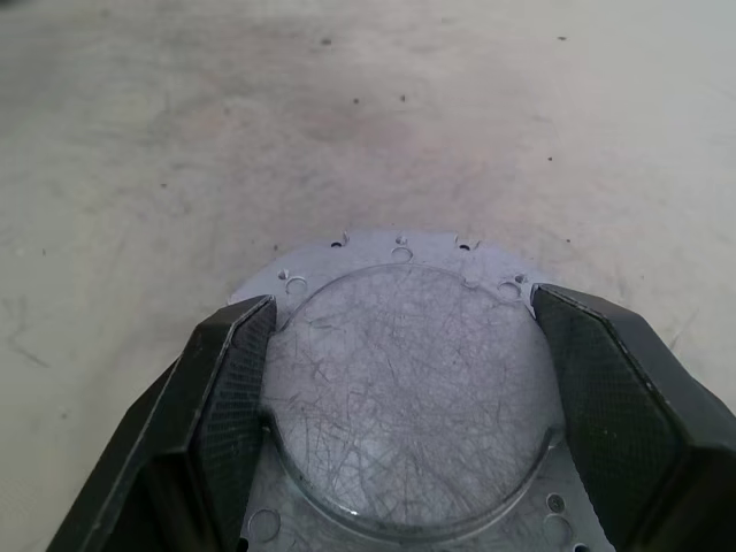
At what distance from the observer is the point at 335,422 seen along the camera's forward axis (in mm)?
85

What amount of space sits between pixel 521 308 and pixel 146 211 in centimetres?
13.4

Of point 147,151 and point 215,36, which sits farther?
point 215,36

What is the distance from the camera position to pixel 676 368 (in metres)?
0.064

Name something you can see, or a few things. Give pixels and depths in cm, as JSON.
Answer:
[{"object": "motor housing", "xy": [396, 403], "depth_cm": 8.8}]

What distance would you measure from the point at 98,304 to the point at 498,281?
0.118 metres

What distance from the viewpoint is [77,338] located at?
0.131 metres

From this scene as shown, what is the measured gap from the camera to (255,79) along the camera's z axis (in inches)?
8.65

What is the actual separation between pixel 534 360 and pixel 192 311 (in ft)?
0.323

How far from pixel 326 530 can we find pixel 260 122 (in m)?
0.169

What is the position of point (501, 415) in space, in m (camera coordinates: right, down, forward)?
(0.026, 0.027, 0.087)

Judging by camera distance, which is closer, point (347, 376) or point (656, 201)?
point (347, 376)

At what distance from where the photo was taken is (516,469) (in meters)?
0.080

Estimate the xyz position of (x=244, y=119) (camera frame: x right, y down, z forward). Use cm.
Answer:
(-5.2, -6.9, 20.0)

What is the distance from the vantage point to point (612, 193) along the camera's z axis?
171mm

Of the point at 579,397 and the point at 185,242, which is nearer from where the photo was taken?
the point at 579,397

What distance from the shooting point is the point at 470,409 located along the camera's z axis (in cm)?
8.7

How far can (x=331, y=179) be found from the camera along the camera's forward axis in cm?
17.6
